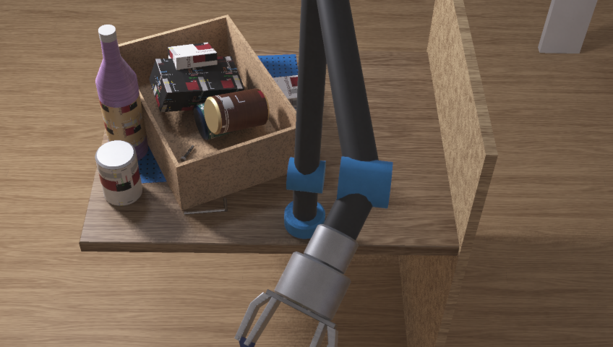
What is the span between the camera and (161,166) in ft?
5.323

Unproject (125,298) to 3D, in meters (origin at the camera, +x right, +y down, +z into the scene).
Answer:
(-0.493, 0.339, 2.252)

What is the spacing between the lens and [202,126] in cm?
165.8

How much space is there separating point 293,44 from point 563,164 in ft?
3.420

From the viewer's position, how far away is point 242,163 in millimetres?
1558

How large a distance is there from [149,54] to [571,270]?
4.415ft

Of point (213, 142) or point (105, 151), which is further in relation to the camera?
point (213, 142)

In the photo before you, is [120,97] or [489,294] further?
[489,294]

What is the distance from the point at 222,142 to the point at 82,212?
921 mm

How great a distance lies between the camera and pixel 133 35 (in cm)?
302.9

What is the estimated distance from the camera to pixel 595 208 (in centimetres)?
251.4

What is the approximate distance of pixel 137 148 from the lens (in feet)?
5.366

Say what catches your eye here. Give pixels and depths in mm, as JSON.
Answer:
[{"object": "bottle", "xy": [120, 95], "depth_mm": 1523}, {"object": "box", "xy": [192, 83], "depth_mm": 1674}]

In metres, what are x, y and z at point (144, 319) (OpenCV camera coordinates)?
(-0.431, 0.389, 2.209)

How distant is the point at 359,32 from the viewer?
307.1cm

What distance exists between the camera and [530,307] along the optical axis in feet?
7.429

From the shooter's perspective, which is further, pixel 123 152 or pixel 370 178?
pixel 123 152

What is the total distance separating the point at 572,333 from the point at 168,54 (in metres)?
1.293
